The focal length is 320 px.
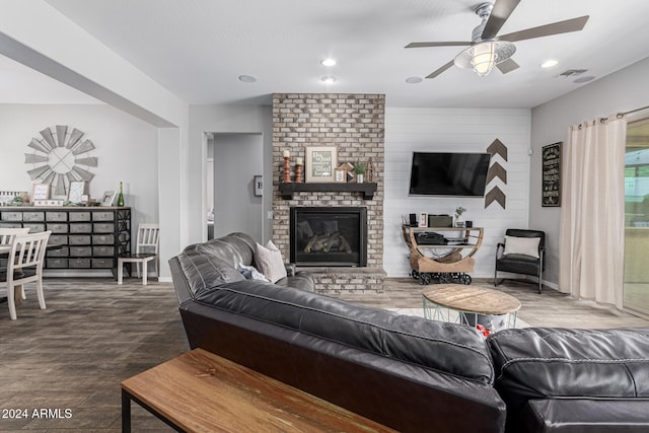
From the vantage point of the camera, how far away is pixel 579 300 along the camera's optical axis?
161 inches

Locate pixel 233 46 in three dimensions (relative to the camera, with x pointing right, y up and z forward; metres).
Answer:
(-0.89, 1.67, 3.12)

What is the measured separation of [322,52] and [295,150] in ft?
5.25

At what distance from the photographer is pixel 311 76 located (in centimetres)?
388

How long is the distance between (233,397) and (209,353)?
1.12 ft

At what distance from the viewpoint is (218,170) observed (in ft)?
19.9

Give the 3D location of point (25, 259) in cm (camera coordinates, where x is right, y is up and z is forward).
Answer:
(-341, -49, 362)

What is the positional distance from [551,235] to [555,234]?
9cm

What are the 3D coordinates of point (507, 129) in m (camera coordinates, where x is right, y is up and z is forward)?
(2.97, 1.41, 5.15)

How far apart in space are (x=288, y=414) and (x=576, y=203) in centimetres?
462

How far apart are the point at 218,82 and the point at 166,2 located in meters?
1.60

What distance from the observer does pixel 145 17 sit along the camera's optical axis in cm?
266

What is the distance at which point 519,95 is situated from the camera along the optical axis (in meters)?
4.54

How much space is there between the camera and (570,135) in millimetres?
4195

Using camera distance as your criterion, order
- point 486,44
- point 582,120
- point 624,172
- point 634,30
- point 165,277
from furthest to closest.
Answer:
point 165,277 > point 582,120 > point 624,172 > point 634,30 > point 486,44

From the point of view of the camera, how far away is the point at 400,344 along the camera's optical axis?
89 cm

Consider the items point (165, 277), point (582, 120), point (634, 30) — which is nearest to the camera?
point (634, 30)

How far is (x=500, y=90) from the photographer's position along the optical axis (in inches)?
171

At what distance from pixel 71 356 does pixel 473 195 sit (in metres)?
5.14

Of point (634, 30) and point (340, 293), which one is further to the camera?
point (340, 293)

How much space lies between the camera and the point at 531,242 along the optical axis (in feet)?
15.4

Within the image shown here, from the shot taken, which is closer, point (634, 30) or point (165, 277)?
point (634, 30)

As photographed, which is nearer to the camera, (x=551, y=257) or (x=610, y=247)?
(x=610, y=247)
